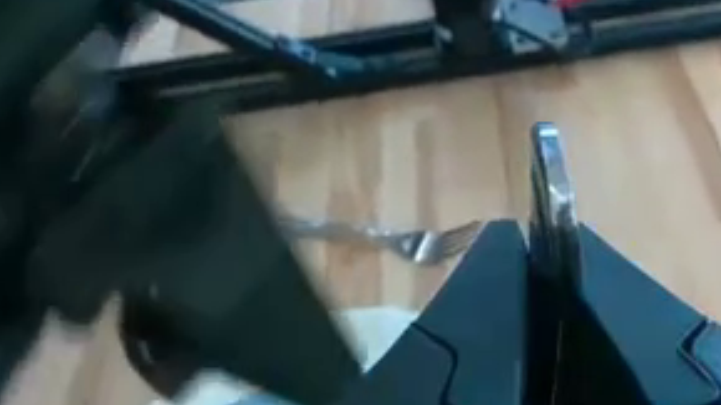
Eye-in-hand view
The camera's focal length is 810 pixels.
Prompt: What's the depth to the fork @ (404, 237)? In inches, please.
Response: around 23.4 in

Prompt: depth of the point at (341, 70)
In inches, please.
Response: around 27.6 in

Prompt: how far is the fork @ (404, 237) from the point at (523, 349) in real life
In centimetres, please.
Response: around 52.2 cm

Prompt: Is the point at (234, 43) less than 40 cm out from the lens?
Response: nope

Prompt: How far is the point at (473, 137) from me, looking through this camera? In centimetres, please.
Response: around 64.9 cm

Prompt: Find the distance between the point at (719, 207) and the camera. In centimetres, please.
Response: around 54.6 cm

